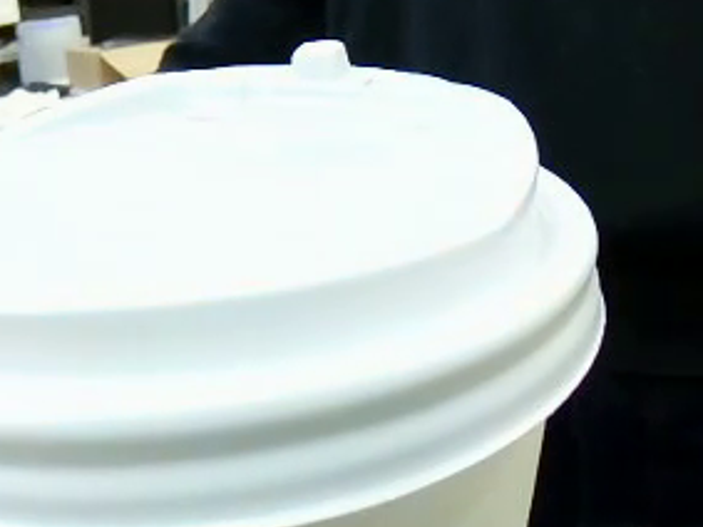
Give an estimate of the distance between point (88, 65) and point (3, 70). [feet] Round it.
12

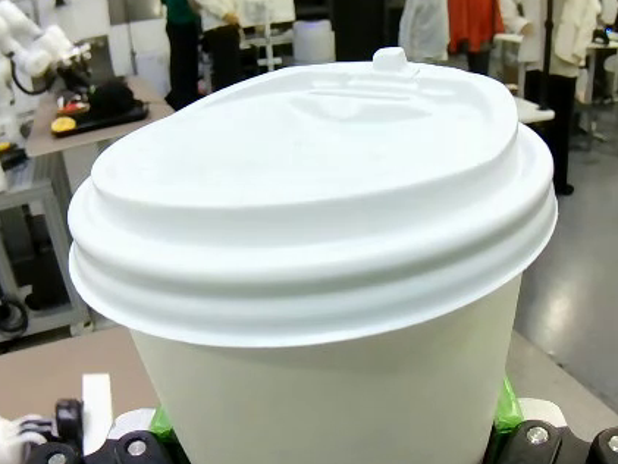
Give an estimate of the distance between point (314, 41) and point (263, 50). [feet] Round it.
3

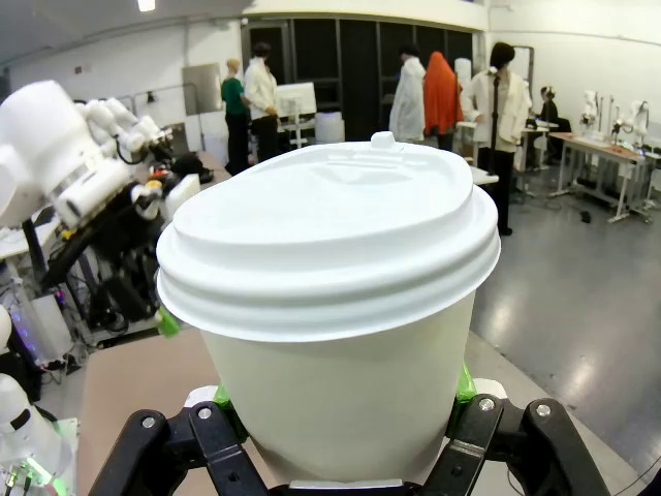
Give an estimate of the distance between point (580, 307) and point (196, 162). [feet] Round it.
9

